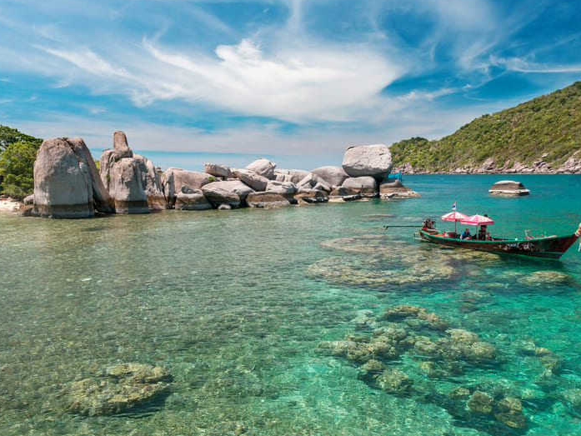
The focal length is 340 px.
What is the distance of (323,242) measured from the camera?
24.1 meters

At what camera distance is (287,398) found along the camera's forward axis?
7.20m

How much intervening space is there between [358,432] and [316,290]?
773cm

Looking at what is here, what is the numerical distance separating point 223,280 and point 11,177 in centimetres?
4359

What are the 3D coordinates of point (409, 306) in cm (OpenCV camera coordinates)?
(422, 312, 1185)

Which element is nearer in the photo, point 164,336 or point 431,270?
point 164,336

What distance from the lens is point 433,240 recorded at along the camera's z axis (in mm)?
22456

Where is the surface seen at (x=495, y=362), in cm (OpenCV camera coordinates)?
(510, 358, 827)

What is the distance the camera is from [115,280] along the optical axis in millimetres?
15652

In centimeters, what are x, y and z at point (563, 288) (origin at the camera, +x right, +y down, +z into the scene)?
(1126, 289, 1364)

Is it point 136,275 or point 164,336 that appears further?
point 136,275

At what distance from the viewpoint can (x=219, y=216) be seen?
3898cm

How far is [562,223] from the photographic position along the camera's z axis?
3016cm

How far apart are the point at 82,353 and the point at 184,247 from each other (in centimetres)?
1383

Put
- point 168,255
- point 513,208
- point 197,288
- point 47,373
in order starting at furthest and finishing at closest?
point 513,208 → point 168,255 → point 197,288 → point 47,373

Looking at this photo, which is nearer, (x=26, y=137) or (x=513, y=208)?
(x=513, y=208)

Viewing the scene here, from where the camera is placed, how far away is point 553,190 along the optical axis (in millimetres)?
67689

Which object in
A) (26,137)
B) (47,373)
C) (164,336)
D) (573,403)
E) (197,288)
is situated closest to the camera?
(573,403)

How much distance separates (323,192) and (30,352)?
156 feet

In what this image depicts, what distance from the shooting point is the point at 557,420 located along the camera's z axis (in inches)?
250

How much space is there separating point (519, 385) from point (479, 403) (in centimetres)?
132

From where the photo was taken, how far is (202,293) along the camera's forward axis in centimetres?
1389

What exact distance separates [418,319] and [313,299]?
153 inches
